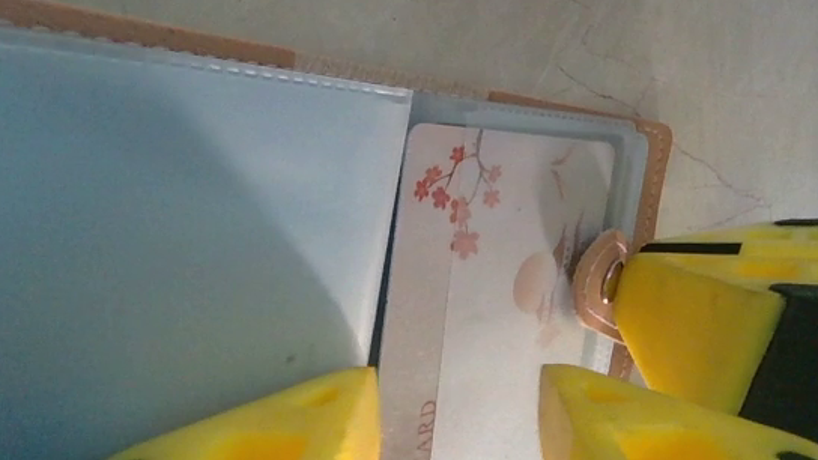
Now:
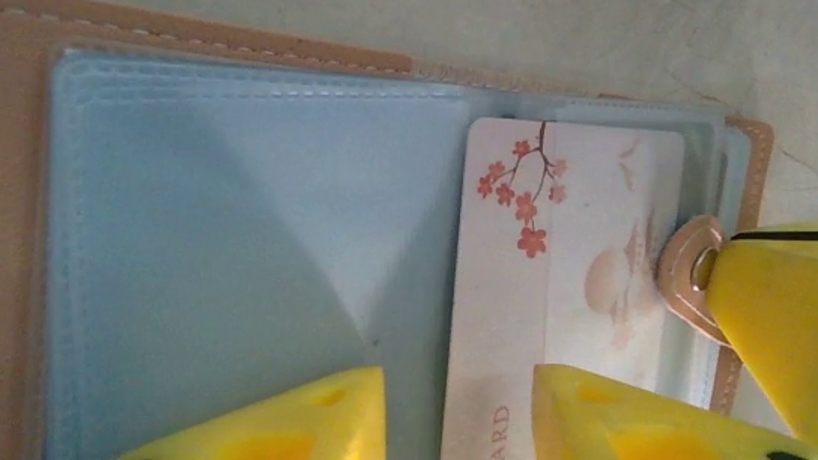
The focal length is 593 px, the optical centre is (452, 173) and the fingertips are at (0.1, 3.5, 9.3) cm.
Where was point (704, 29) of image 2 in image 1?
[599, 27]
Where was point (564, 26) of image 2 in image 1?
[448, 21]
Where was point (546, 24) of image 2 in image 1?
[428, 19]
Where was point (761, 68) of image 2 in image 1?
[659, 68]
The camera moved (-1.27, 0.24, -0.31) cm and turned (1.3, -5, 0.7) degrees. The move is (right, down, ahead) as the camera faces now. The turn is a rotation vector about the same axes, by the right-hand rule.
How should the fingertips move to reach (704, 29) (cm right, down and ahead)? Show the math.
Same point in image 1: (599, 27)
Lens distortion: small
Without the rotation = (599, 27) rotated by (-1.3, 5, -0.7) degrees = (653, 35)
Parallax in x = 653 - 704 = -51 px
Pixels from centre = 653 - 452 = 201 px
Depth = (focal length · move right - pixels from centre · move ahead) / parallax = (593 · (-1.27) - 201 · (-0.31)) / (-51) = (-753.11 - (-62.31)) / (-51) = -690.8 / (-51) = 13.5 cm
Right of the camera = (x - centre x) · depth / focal length = (704 - 452) · 13.5 / 593 = 5.7 cm
Down from the camera = (y - centre y) · depth / focal length = (29 - 173) · 13.5 / 593 = -3.3 cm
From the fingertips = (right, down, depth) - fingertips = (5.7, -3.3, 13.5) - (0.1, 3.5, 9.3) = (5.6, -6.8, 4.2) cm
Would closing now pinch that exact spot? no
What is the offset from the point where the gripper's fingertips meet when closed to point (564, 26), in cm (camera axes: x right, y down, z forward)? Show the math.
Same point in image 1: (448, 21)
Lens distortion: small
Without the rotation = (448, 21) rotated by (-1.3, 5, -0.7) degrees = (498, 35)
Parallax in x = 498 - 564 = -66 px
Pixels from centre = 498 - 452 = 46 px
Depth = (focal length · move right - pixels from centre · move ahead) / parallax = (593 · (-1.27) - 46 · (-0.31)) / (-66) = (-753.11 - (-14.26)) / (-66) = -738.85 / (-66) = 11.2 cm
Right of the camera = (x - centre x) · depth / focal length = (564 - 452) · 11.2 / 593 = 2.1 cm
Down from the camera = (y - centre y) · depth / focal length = (26 - 173) · 11.2 / 593 = -2.8 cm
From the fingertips = (right, down, depth) - fingertips = (2.1, -2.8, 11.2) - (0.1, 3.5, 9.3) = (2.0, -6.3, 1.9) cm
Would closing now pinch that exact spot? no
